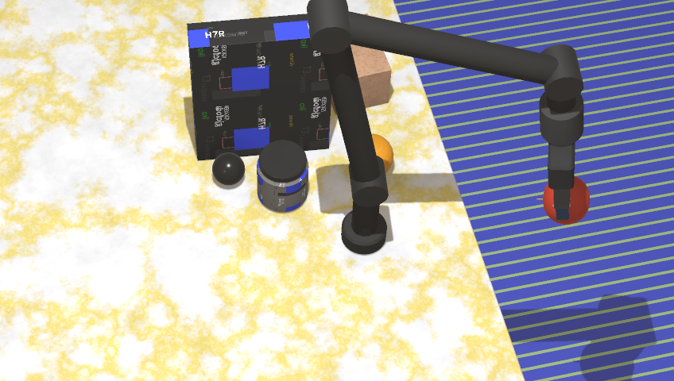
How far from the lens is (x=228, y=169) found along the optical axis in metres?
2.63

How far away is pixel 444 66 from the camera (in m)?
3.79

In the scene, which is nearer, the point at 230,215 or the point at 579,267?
the point at 230,215

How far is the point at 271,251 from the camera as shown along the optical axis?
2601 mm

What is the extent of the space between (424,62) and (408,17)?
15.0cm

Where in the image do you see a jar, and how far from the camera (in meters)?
[282,176], 2.565 meters

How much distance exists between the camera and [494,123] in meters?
3.70

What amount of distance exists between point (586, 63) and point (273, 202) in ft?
4.71

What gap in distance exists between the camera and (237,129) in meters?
2.64

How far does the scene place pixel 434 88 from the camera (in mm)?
3751

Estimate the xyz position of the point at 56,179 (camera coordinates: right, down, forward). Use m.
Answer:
(-0.484, -0.019, 2.670)

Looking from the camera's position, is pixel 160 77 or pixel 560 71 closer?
pixel 560 71

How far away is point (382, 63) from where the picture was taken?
2720mm

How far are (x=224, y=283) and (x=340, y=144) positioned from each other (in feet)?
1.15

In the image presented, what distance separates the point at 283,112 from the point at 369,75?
0.18 m

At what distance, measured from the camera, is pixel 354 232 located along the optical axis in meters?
2.59

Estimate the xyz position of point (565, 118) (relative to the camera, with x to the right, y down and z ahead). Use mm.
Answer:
(349, -110, 2357)

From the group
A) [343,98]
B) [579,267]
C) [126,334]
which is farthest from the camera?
[579,267]
